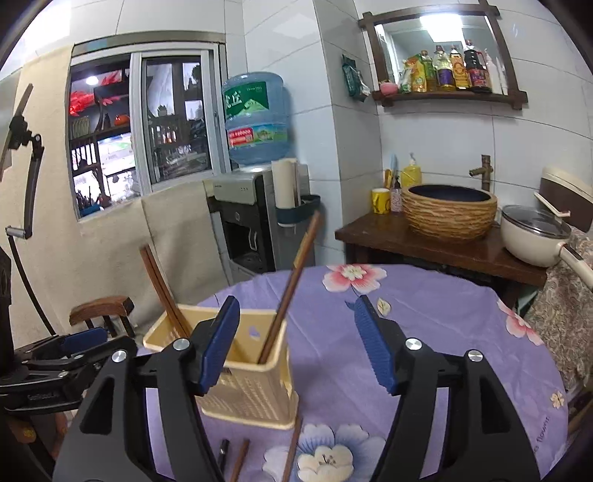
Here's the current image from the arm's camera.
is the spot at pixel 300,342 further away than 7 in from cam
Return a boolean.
true
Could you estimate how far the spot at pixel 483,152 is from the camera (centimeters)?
~68.9 cm
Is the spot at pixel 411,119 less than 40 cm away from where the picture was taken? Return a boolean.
false
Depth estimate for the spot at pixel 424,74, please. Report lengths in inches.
~26.5 in
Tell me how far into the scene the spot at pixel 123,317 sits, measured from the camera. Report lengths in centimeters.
~49.8 cm
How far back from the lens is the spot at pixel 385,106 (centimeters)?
~94.8 cm
